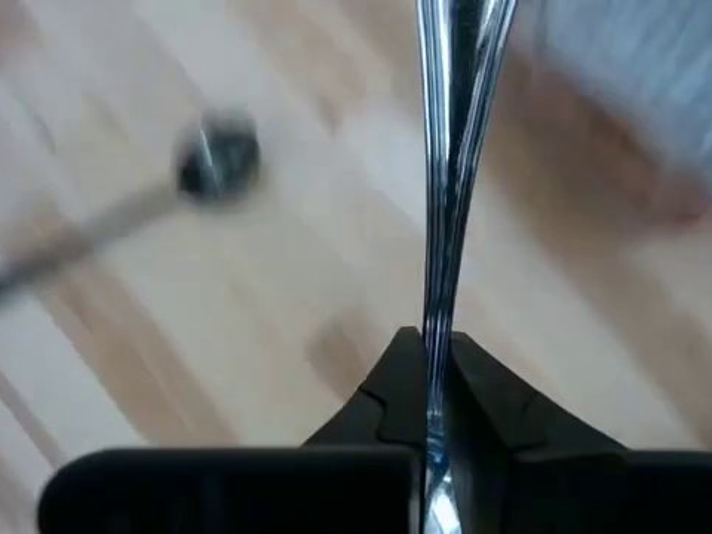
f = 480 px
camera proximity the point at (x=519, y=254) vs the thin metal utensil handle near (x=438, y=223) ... the thin metal utensil handle near (x=438, y=223)
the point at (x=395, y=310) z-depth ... 0.254 meters
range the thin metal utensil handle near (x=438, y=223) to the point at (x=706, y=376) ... 0.236 meters
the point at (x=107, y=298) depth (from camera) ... 0.260 meters
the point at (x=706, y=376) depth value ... 0.243 meters
